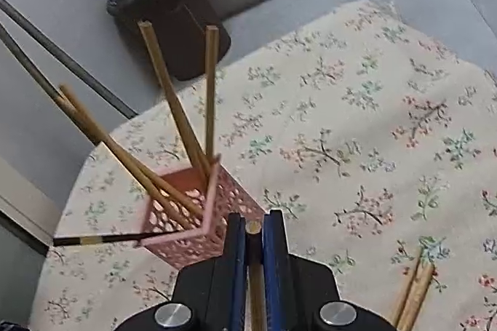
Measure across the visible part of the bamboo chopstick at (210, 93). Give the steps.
True size ≈ 11.2 cm
Edge pixels: (209, 161), (212, 25)
Size in pixels = sqrt((212 - 209)^2 + (161 - 25)^2) = 136 px
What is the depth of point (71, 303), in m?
0.484
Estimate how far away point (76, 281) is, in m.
0.508
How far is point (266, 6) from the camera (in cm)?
135.0
